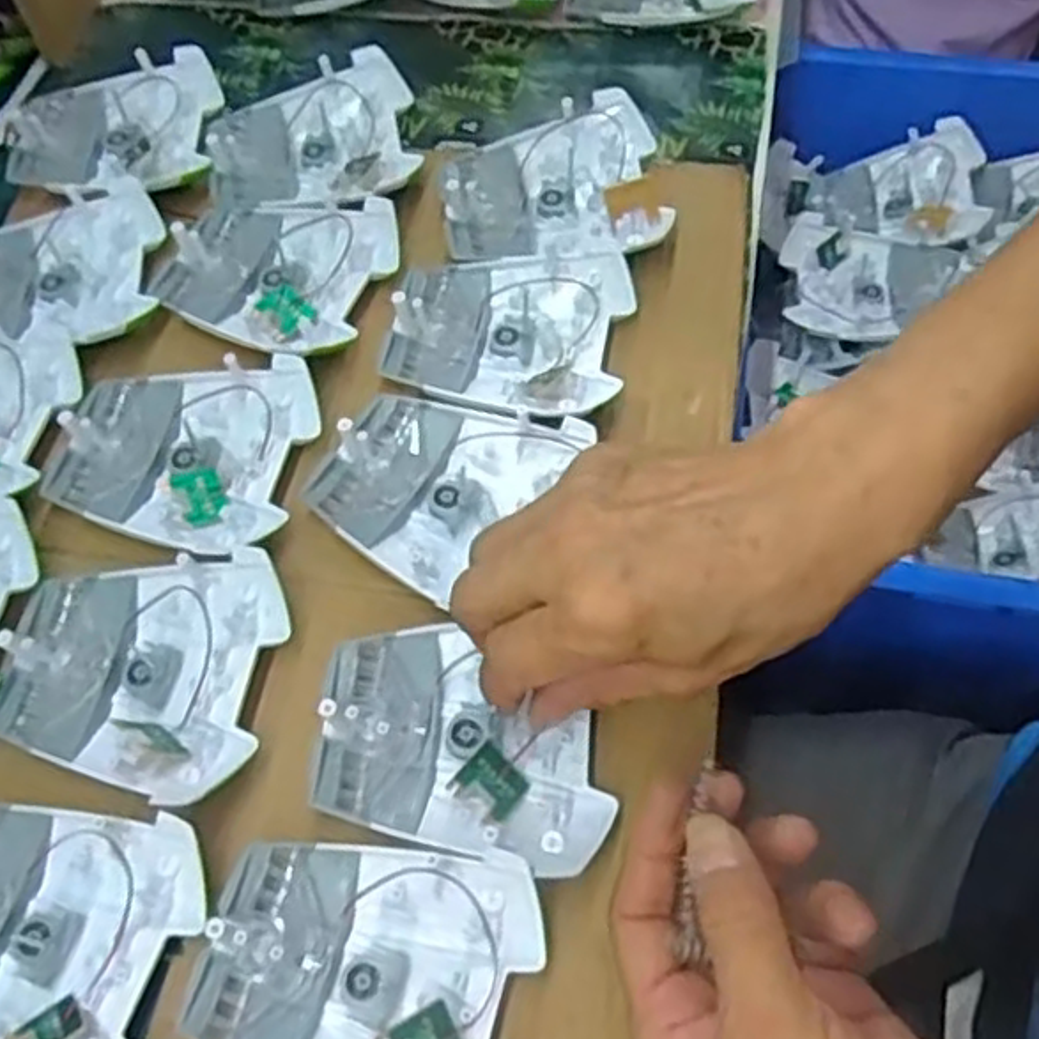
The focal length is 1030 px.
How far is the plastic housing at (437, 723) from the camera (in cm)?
38.1
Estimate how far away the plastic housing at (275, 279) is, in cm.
50.2
